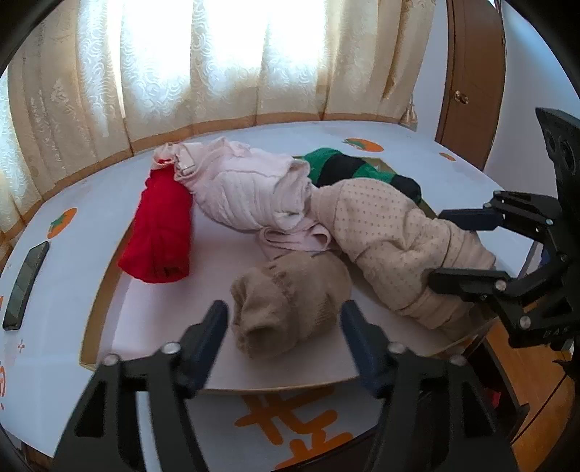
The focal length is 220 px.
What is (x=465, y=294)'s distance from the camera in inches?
3.50

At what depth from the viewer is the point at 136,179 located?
1.074 ft

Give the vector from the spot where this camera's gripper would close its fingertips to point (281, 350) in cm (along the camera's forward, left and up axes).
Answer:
(-1.8, 0.1, -2.1)

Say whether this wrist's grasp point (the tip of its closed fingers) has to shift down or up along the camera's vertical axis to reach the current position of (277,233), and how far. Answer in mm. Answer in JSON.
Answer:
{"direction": "up", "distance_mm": 46}

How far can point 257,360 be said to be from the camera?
0.414 ft

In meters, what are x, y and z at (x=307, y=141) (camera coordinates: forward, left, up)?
(0.408, -0.047, 0.212)

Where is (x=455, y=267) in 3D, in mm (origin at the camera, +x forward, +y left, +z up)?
(109, -108, -12)

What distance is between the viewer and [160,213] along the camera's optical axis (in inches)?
6.29

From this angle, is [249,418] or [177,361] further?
[249,418]

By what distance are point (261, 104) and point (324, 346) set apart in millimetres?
540

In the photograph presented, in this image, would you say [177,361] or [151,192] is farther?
[151,192]

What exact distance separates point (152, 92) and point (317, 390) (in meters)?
0.57

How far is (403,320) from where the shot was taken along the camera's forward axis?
0.14 meters

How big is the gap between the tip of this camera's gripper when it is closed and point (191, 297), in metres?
0.08

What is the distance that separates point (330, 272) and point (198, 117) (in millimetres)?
495

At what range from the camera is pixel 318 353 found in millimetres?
130

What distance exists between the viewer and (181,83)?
1.152ft

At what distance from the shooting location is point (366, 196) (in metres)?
0.15

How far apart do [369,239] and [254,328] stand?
0.295 ft

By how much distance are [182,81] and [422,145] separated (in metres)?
0.60

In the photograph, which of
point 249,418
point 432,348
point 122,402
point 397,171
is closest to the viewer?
point 122,402

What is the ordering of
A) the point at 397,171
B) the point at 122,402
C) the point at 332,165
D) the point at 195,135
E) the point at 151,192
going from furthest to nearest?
the point at 195,135 → the point at 397,171 → the point at 332,165 → the point at 151,192 → the point at 122,402

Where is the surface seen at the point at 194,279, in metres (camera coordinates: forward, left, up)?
(0.171, 0.073, -0.026)

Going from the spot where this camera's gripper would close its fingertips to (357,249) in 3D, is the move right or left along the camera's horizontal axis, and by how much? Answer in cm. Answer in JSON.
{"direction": "right", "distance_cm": 5.0}

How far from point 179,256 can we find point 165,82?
1.450ft

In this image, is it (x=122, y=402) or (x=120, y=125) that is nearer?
(x=122, y=402)

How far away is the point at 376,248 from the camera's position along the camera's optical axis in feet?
0.45
